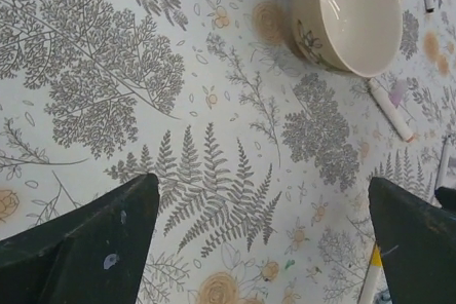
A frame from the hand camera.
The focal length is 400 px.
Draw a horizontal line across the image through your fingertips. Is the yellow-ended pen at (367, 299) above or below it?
below
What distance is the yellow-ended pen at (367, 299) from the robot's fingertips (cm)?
35.8
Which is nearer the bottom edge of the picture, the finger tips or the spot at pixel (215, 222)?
the spot at pixel (215, 222)
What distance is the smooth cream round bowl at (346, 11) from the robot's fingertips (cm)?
28.8
